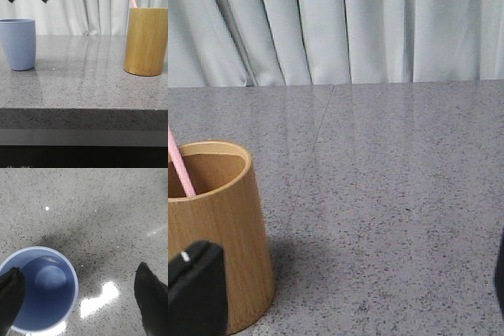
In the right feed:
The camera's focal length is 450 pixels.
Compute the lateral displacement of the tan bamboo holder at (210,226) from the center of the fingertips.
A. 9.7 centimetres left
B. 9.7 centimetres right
A
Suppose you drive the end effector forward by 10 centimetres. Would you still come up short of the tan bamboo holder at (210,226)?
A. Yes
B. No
A
